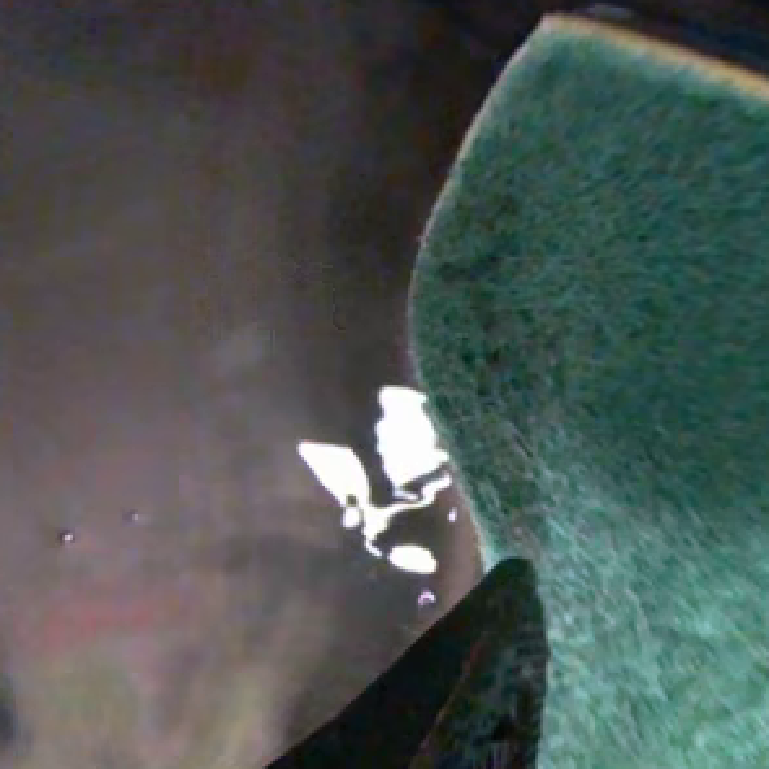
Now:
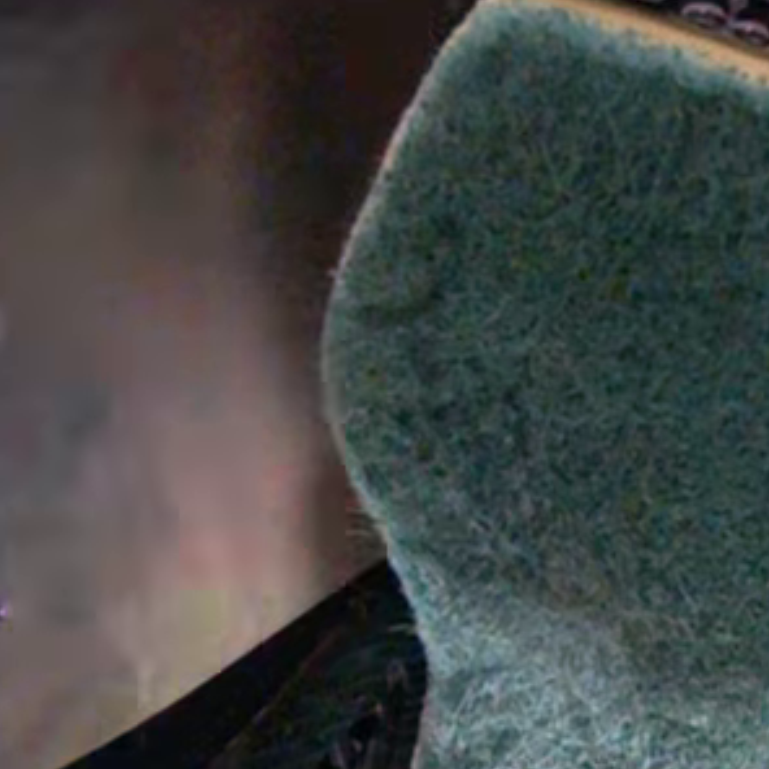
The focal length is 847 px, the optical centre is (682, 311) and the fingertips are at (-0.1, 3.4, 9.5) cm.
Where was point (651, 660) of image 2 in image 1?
[663, 578]
